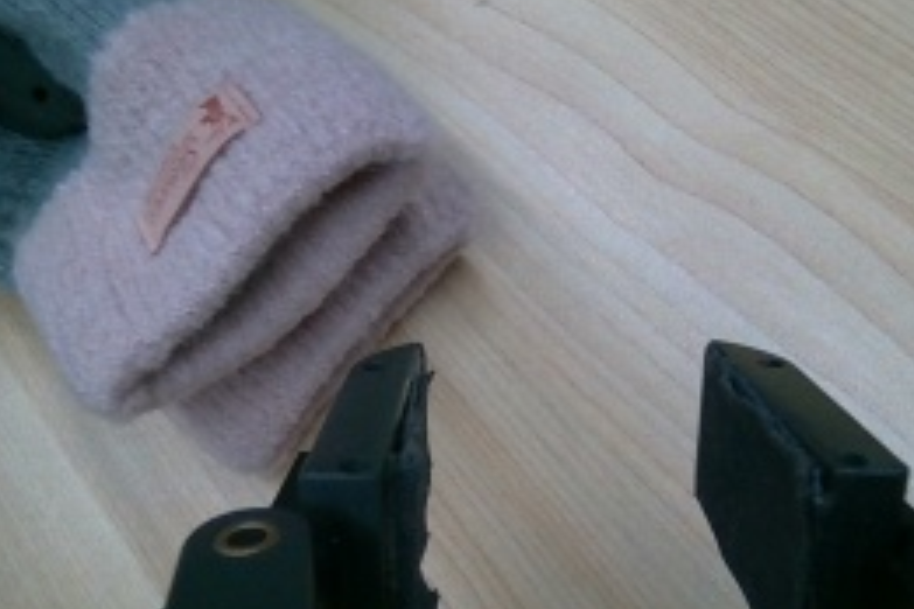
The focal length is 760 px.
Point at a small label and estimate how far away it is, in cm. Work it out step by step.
Location: (194, 162)
Opposite edges: (141, 227), (242, 93)
Size in pixels = sqrt((242 - 141)**2 + (227 - 93)**2) = 168 px
Actual size ~ 3.1 cm
Distance = focal length * actual size / size in pixels = 760 * 3.1 / 168 = 14.0 cm
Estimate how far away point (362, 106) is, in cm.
14.0
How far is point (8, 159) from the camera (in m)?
0.17
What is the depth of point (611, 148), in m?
0.19
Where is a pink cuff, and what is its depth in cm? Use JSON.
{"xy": [232, 229], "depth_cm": 13.3}
